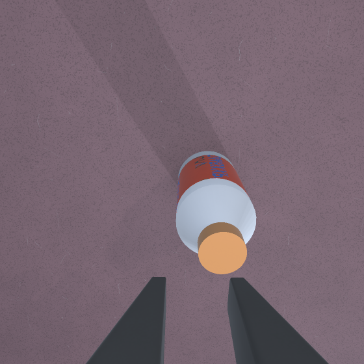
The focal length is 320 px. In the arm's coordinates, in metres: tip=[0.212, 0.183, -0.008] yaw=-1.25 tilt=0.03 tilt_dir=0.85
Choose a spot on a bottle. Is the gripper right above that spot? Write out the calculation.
Bottle: pixel (214, 212)
Going straight down, the gripper lands at: (192, 209)
Error right in the image ≈ 0.015 m
Error up in the image ≈ 0.003 m
Image right, in the arm's axes = (cos(yaw), sin(yaw)) = (cos(-1.25), sin(-1.25)) = (0.315, -0.949)
Image up, in the arm's axes = (-sin(yaw), cos(yaw)) = (0.949, 0.315)
Move = error right × image right + error up × image up = 0.015 × (0.315, -0.949) + 0.003 × (0.949, 0.315) = (0.008, -0.013) m
New position = tip + move = (0.212, 0.183) + (0.008, -0.013) = (0.220, 0.170) m
Length of the move = √(0.008² + (-0.013)²) = 0.015 m
Lined up (within 0.02 m)? 0.015 < 0.02, so yes
